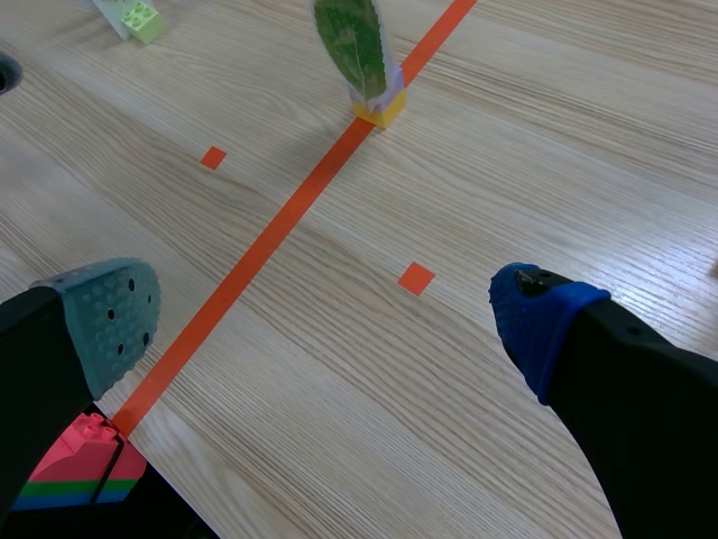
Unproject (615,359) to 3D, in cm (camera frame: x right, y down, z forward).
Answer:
(4.3, 1.6, 7.4)

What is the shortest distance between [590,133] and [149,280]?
0.332 m

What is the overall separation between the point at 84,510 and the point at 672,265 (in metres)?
0.433

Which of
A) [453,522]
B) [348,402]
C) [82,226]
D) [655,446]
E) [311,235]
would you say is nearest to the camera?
[655,446]

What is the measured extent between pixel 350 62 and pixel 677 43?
10.40 inches

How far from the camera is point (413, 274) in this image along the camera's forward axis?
314 millimetres

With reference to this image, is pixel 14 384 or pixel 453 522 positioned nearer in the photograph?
pixel 14 384

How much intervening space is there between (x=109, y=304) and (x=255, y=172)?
29.9cm

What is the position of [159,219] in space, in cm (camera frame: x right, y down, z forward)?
(-17.8, -4.2, 37.9)

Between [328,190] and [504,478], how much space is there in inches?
9.43

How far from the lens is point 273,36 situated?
44.2 centimetres

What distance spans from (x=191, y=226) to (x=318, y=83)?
0.174 metres

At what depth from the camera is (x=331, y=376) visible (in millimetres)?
297

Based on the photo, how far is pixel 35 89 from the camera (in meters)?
0.488

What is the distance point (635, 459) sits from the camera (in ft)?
0.232

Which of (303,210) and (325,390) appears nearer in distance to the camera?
(325,390)

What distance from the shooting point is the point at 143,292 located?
10.7 cm

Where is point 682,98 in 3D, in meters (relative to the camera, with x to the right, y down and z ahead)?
(0.239, -0.127, 0.326)

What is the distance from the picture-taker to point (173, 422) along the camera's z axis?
1.003ft

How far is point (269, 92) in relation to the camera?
0.412 metres

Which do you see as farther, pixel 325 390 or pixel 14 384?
pixel 325 390

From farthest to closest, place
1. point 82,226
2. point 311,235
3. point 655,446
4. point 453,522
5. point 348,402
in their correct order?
point 82,226 > point 311,235 > point 348,402 > point 453,522 > point 655,446

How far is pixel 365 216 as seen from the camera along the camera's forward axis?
0.340m
